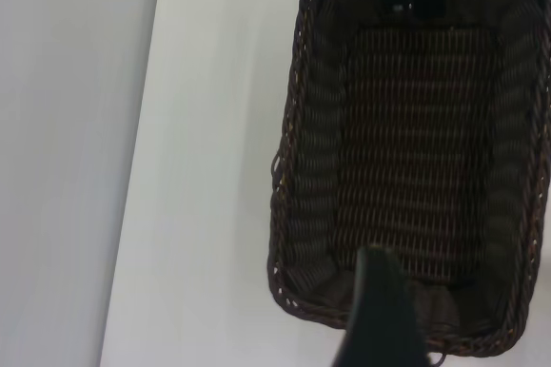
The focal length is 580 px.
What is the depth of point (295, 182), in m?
0.504
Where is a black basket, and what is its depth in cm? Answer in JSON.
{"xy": [420, 149], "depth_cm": 55.8}
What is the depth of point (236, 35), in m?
0.696
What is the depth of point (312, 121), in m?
0.530
